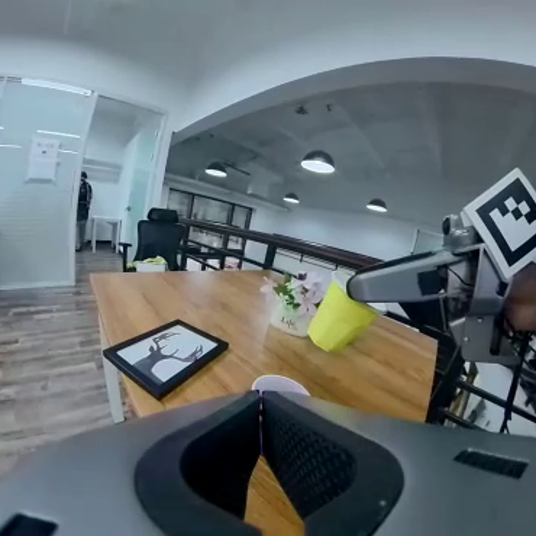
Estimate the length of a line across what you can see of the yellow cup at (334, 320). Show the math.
True span ~ 5.5 cm
Edges: (317, 307), (356, 337)
Apparent span = sqrt((356 - 317)**2 + (337 - 307)**2) = 49 px
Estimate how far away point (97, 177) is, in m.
3.587
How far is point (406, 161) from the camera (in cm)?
363.8
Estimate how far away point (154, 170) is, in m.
2.588
